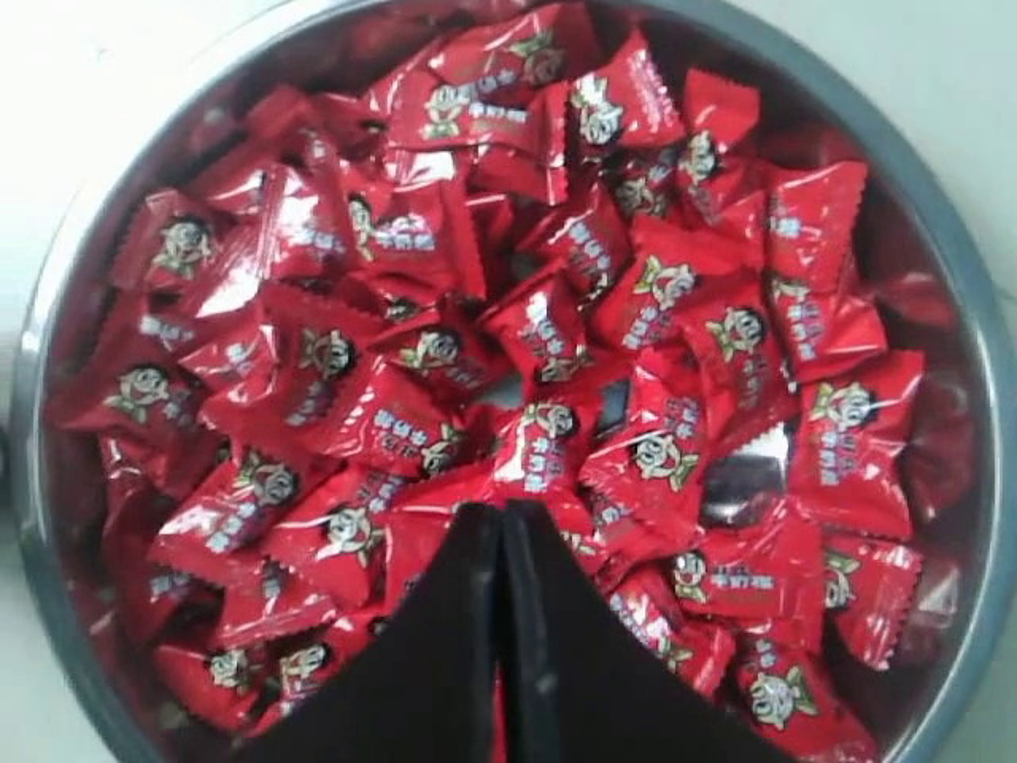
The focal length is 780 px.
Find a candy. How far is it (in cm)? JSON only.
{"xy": [855, 414], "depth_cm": 19.0}
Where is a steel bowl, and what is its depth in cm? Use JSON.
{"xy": [919, 263], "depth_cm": 17.5}
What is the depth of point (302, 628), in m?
0.208
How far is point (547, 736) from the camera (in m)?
0.062
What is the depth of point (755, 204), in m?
0.184
